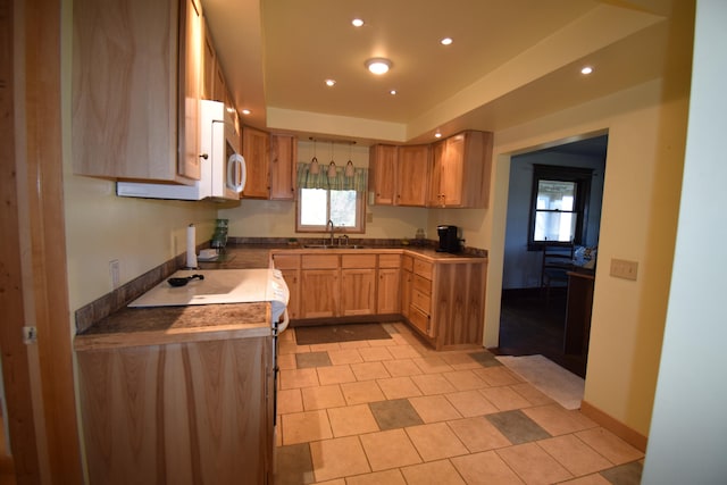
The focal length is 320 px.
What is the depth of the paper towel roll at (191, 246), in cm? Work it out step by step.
Edge pixels: (191, 223), (191, 269)
Physical span ≈ 32.8 cm
Span in the image = 269 − 223 = 46 px
Depth = focal length × physical span / span in the image = 320 × 32.8 / 46 = 228.2 cm
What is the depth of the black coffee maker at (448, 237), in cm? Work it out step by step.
Edge pixels: (449, 225), (449, 253)
Physical span ≈ 32.9 cm
Span in the image = 253 − 225 = 28 px
Depth = focal length × physical span / span in the image = 320 × 32.9 / 28 = 376.0 cm
